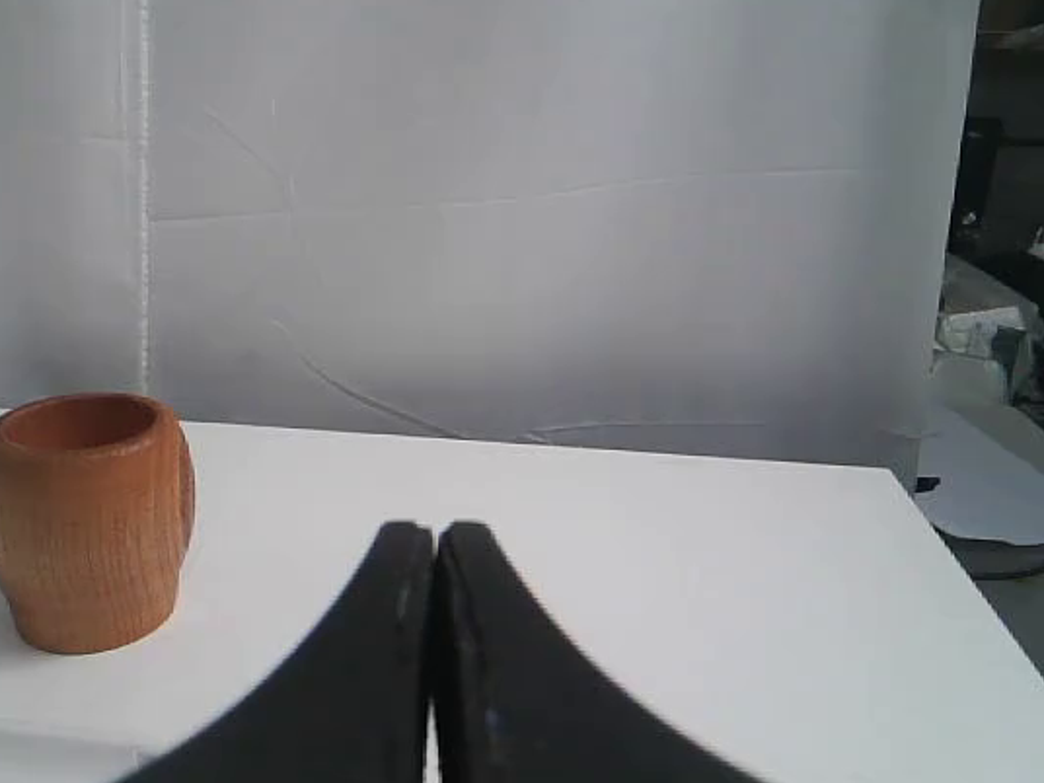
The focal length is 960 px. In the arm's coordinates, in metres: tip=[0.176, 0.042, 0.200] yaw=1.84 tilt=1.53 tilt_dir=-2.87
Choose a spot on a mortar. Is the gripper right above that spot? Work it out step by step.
Mortar: pixel (86, 519)
Going straight down, the gripper lands: below the picture
Gap right in the picture ≈ -0.152 m
Gap up in the picture ≈ 0.291 m
Picture right, in the arm's axes = (cos(yaw), sin(yaw)) = (cos(1.84), sin(1.84)) = (-0.266, 0.964)
Picture up, in the arm's axes = (-sin(yaw), cos(yaw)) = (-0.964, -0.266)
Move = gap right · picture right + gap up · picture up = -0.152 · (-0.266, 0.964) + 0.291 · (-0.964, -0.266) = (-0.240, -0.224) m
New position = tip + move = (0.176, 0.042) + (-0.240, -0.224) = (-0.064, -0.182) m
Distance to move = √((-0.240)² + (-0.224)²) = 0.328 m
Lined up (within 0.02 m)? 0.328 ≥ 0.02, so no
